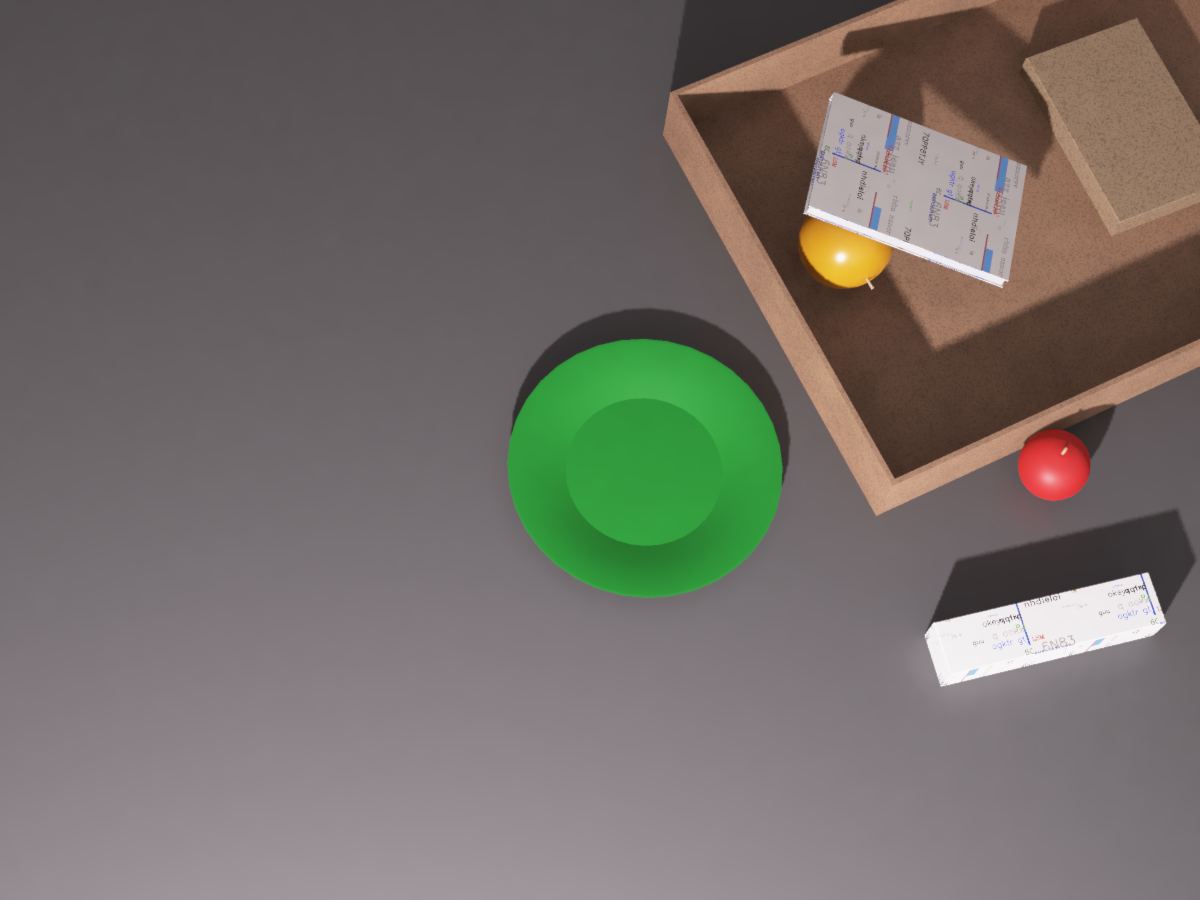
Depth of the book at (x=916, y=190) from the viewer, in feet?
Measured from the camera, the book at (x=916, y=190) is 6.0 ft away.

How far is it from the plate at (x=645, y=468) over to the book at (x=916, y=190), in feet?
Going straight from the plate at (x=645, y=468) to the book at (x=916, y=190) covers 1.1 ft.

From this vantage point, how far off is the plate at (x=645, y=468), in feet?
The range from the camera to the plate at (x=645, y=468) is 5.9 ft.

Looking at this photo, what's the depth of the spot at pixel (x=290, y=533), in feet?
The spot at pixel (x=290, y=533) has a depth from the camera of 5.8 ft.

